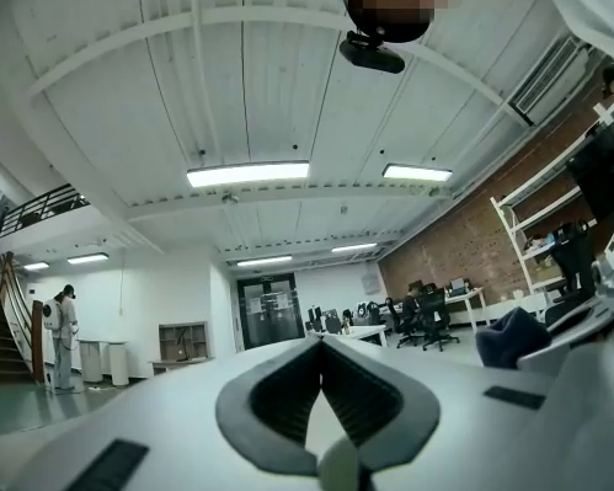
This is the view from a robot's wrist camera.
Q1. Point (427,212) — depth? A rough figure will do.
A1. Estimated at 4.2 m.

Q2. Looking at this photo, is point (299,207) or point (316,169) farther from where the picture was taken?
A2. I think point (299,207).

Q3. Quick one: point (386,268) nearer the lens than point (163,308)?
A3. Nope

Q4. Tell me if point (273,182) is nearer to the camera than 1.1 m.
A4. Nope

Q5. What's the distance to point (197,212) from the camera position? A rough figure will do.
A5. Roughly 2.7 m.

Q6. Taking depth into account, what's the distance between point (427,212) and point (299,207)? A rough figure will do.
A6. It comes to 3.4 m.

